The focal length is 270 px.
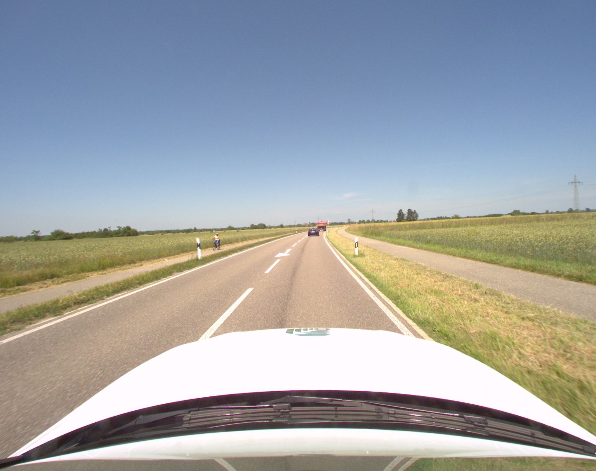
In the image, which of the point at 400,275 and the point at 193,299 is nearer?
the point at 193,299

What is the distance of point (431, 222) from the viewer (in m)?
43.1

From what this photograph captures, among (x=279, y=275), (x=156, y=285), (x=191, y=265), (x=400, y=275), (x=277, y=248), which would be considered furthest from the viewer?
(x=277, y=248)

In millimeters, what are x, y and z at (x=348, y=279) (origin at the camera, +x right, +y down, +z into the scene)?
(1440, 1228, 7703)

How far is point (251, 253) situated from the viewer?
16003 millimetres

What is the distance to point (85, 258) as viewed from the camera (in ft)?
49.4

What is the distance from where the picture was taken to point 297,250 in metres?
17.1

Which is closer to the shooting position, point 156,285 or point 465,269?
point 156,285

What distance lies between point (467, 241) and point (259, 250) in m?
12.5

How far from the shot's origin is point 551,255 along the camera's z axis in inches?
381

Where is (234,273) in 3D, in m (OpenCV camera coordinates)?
(-2.09, 1.24, 9.02)

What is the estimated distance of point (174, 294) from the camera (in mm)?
6371

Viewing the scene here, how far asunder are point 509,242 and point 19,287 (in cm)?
1997

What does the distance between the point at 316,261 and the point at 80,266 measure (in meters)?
12.0

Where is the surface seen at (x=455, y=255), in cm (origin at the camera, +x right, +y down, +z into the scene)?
(787, 95, 1344)

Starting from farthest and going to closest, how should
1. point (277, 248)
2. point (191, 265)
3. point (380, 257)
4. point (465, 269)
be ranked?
point (277, 248)
point (380, 257)
point (191, 265)
point (465, 269)

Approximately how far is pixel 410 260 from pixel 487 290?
222 inches

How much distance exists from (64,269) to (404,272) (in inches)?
609

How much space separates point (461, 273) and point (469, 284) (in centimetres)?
225

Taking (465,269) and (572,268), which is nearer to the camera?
(572,268)

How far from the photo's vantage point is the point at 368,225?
61044 mm

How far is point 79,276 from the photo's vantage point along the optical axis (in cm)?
1278

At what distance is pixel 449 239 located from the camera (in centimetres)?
1729
